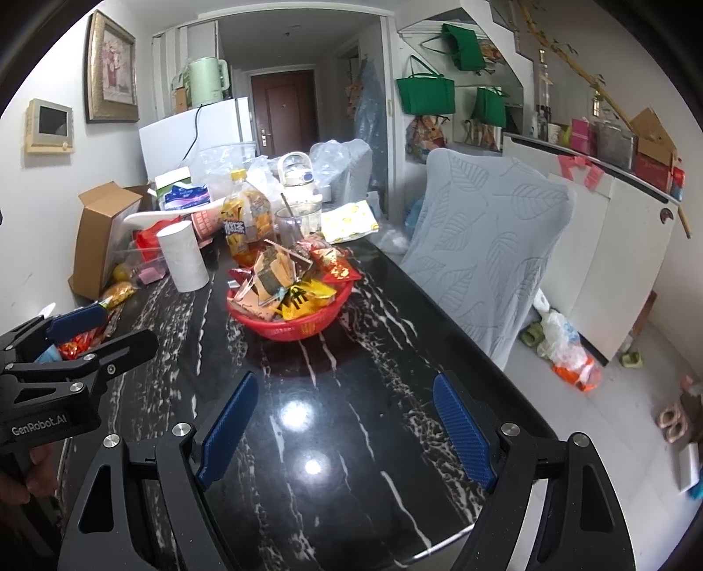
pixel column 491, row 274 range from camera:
53.8 cm.
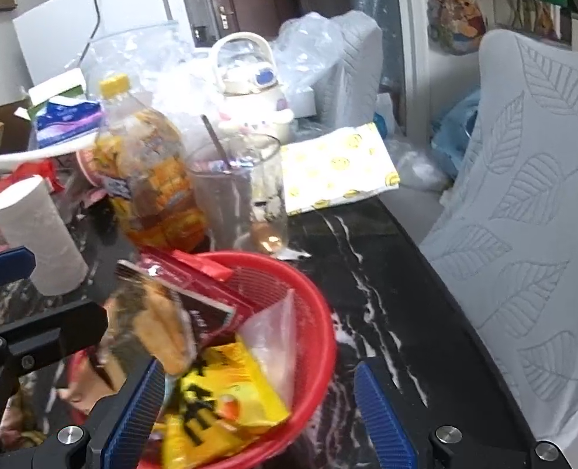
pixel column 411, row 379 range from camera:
23.2 cm.
